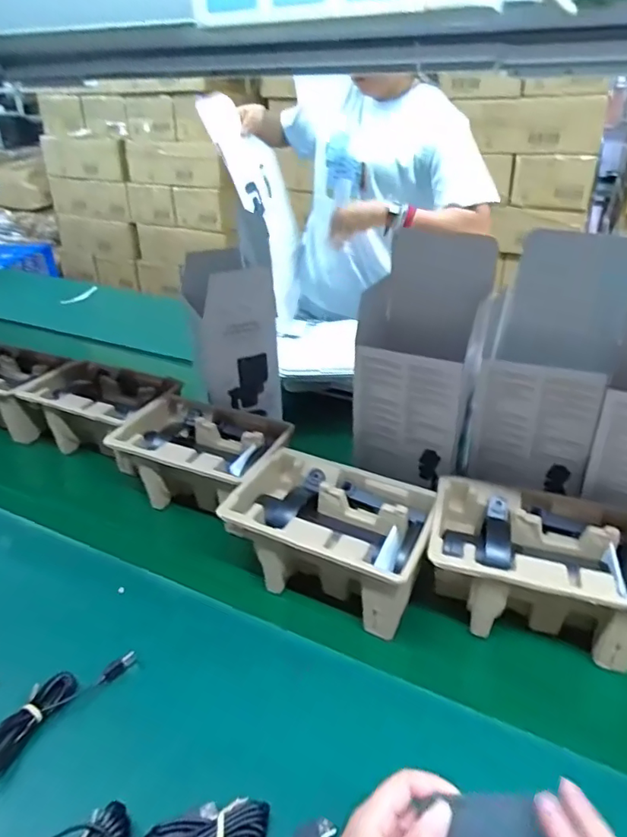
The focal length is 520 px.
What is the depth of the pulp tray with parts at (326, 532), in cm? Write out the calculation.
Endpoints: (217, 506), (418, 571)
Real size ≈ 25.0 cm
Apparent size = sqrt((418 - 217)^2 + (571 - 506)^2) = 211 px
Depth = focal length * real size / apparent size = 520 * 25.0 / 211 = 61.6 cm
